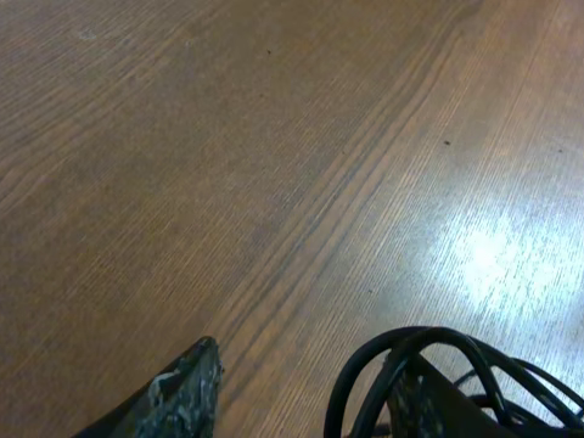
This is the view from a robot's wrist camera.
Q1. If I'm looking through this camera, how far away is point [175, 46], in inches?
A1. Roughly 11.2 in.

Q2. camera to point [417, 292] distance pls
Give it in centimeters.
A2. Its depth is about 25.9 cm.

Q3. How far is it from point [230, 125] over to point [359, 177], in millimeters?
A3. My estimate is 97 mm.

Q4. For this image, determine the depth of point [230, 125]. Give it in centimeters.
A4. Its depth is about 27.2 cm.

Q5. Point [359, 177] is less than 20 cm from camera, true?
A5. no

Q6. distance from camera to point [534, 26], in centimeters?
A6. 39.9 cm, roughly.

